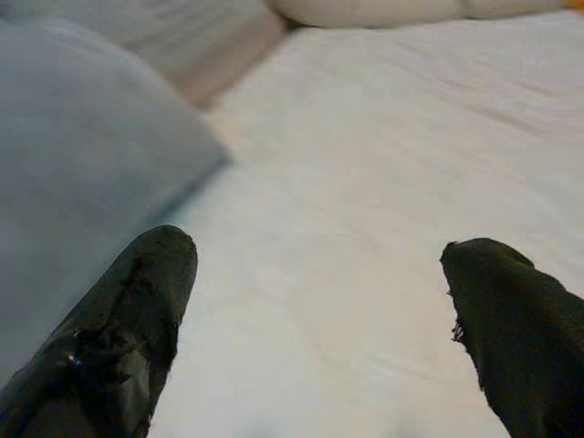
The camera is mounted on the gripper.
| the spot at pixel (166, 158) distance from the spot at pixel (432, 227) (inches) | 10.6 |
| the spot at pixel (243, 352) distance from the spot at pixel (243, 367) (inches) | 0.4 |
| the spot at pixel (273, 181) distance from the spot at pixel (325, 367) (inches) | 9.5 |
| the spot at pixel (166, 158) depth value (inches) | 14.6 |
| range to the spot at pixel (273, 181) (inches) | 17.5 |
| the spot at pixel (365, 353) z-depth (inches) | 10.3 |
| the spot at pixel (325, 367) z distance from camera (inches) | 10.1 |
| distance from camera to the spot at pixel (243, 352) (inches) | 10.7 |
